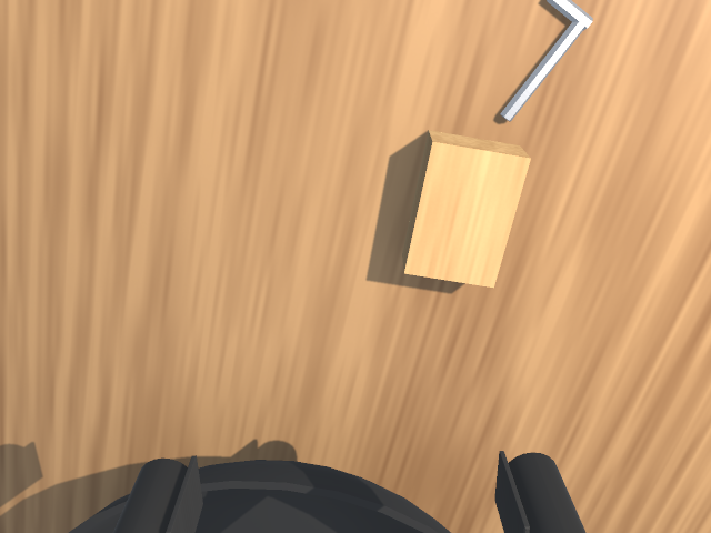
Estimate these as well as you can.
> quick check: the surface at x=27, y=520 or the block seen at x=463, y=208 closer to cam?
The block seen at x=463, y=208
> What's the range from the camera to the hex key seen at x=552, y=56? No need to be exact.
Approximately 18 cm
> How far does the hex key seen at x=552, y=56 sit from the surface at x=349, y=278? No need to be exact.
Approximately 10 cm
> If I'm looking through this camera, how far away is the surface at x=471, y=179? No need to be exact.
Approximately 19 cm
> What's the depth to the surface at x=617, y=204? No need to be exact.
Approximately 21 cm
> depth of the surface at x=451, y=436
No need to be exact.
Approximately 25 cm
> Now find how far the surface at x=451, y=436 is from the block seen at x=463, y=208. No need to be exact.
Approximately 10 cm
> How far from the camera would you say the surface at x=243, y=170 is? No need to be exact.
Approximately 21 cm
